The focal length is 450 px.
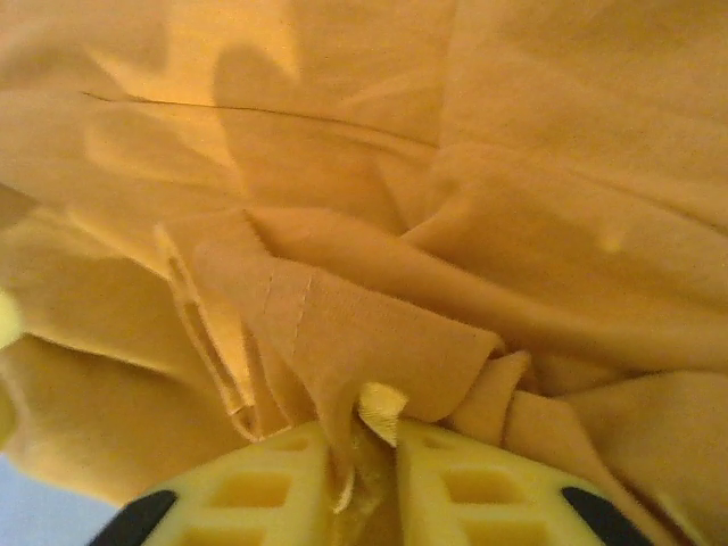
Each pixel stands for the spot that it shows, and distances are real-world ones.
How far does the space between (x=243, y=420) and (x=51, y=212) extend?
10.4 cm

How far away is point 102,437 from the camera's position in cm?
12.5

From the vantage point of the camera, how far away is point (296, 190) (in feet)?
0.457

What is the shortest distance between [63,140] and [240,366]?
4.34 inches

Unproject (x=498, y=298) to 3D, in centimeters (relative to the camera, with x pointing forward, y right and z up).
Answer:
(8.8, 2.8, -0.5)

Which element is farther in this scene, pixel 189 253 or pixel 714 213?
pixel 189 253

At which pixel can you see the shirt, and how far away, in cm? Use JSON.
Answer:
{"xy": [342, 330], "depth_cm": 8.0}

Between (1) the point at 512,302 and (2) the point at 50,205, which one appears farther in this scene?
(2) the point at 50,205

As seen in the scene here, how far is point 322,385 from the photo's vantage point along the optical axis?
7.7cm

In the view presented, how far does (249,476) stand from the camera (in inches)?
2.79

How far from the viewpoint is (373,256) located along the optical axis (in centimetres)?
9.6

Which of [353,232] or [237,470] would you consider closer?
[237,470]

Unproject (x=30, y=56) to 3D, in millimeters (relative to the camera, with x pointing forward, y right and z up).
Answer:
(168, -125, 83)

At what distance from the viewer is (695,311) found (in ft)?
0.266

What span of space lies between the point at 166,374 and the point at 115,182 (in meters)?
0.064

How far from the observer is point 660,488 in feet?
0.236

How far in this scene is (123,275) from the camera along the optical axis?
0.488ft
